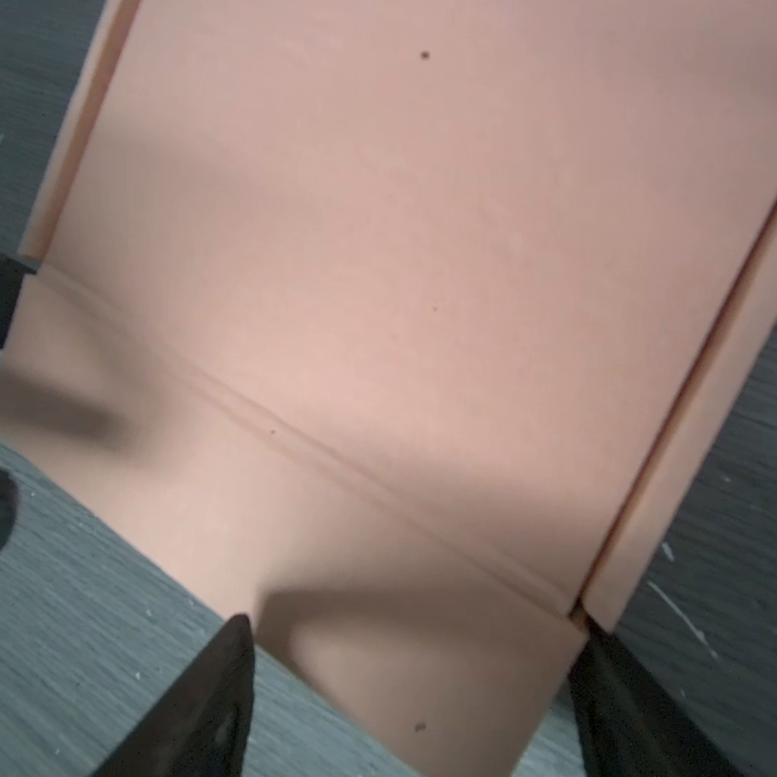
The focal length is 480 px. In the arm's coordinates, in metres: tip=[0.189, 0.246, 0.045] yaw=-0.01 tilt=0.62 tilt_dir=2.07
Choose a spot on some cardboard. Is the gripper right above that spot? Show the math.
Cardboard: at (441, 186)
Where the gripper would land: (407, 638)
Error right in the image ≈ 0.009 m
Error up in the image ≈ 0.082 m
Image right, in the arm's axes = (cos(yaw), sin(yaw)) = (cos(-0.01), sin(-0.01)) = (1.000, -0.010)
Image up, in the arm's axes = (-sin(yaw), cos(yaw)) = (0.010, 1.000)
Move = error right * image right + error up * image up = 0.009 * (1.000, -0.010) + 0.082 * (0.010, 1.000) = (0.010, 0.082) m
Target = tip + move = (0.189, 0.246) + (0.010, 0.082) = (0.199, 0.328) m
Length of the move = sqrt(0.010^2 + 0.082^2) = 0.083 m
Lined up (within 0.02 m)? 0.083 >= 0.02, so no
